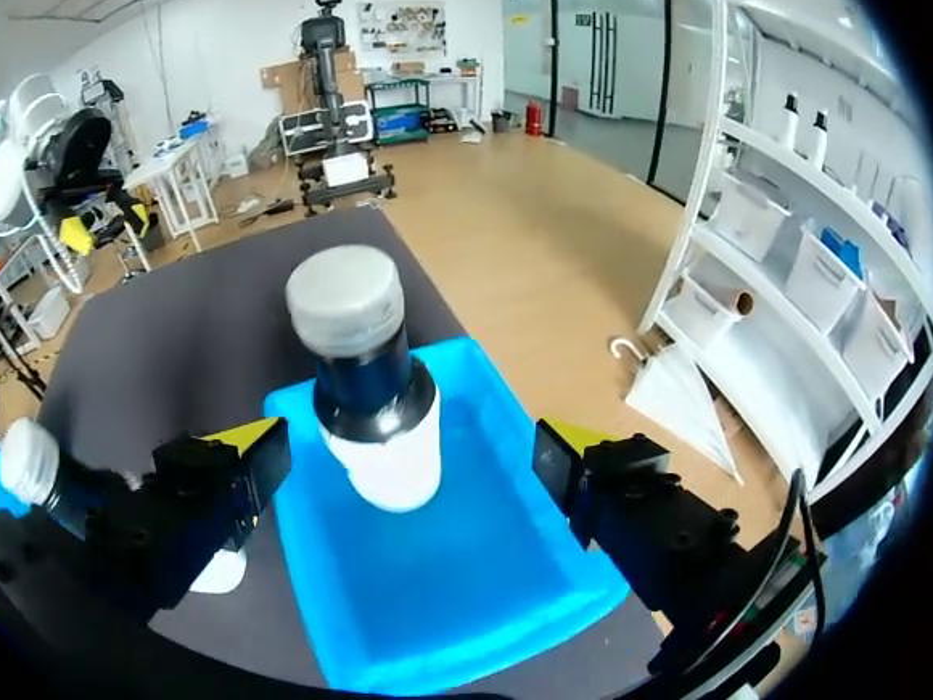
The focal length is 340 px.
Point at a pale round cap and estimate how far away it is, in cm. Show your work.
Position in the image: (343, 293)
Edge pixels: (291, 315), (401, 288)
Apparent span = √((401 − 291)² + (315 − 288)²) = 113 px
True span ≈ 3.8 cm
Distance from the camera = focal length × true span ÷ apparent span = 340 × 3.8 ÷ 113 = 11.4 cm
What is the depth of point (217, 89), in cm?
274.4
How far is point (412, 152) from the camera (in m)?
3.241
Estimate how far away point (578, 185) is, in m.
2.560
